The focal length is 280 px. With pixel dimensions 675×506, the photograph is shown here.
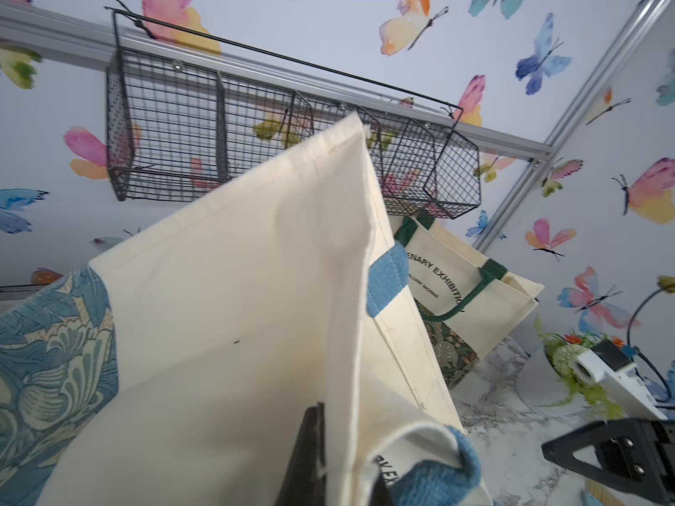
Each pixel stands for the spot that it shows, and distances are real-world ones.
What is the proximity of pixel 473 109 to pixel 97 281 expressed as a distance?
2.215 feet

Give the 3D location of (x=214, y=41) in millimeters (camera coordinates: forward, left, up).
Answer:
(372, 163, 261)

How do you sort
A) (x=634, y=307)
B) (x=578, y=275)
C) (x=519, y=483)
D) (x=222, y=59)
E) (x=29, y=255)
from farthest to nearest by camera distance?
(x=578, y=275) → (x=634, y=307) → (x=519, y=483) → (x=29, y=255) → (x=222, y=59)

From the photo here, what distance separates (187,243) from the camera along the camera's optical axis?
0.507 ft

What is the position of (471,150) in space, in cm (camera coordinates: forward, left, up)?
(65.2, -29.8, 21.4)

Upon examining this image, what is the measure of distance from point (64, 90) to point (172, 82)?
12.8cm

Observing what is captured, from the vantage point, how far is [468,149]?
2.121 feet

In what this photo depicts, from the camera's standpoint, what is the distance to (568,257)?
0.73 m

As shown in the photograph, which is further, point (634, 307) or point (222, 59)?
point (634, 307)

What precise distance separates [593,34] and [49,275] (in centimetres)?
112.8

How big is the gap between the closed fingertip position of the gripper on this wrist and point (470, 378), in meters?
0.66

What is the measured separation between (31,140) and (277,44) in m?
0.35

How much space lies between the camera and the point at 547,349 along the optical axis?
586 millimetres

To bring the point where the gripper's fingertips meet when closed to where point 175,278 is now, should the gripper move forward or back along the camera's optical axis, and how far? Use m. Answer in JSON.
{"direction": "forward", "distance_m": 0.069}

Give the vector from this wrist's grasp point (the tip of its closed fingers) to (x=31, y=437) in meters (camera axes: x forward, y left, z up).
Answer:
(0.073, 0.187, -0.056)

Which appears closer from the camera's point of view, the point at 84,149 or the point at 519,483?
the point at 84,149

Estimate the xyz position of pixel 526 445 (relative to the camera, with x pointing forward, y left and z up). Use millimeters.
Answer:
(567, -372, -356)

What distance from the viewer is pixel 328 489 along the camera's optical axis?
62 mm

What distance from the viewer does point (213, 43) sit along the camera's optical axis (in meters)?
0.37

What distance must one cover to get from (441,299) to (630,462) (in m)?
0.31

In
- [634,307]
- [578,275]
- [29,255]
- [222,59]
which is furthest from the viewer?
[578,275]

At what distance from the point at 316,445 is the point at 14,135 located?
1.766ft

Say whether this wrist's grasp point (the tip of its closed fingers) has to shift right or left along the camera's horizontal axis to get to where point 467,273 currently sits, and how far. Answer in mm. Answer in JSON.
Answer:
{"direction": "right", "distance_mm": 240}

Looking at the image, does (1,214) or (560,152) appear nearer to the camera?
(1,214)

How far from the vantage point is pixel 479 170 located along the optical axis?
0.72 meters

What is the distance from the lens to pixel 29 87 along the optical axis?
33.4cm

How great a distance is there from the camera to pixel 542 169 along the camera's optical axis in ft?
2.52
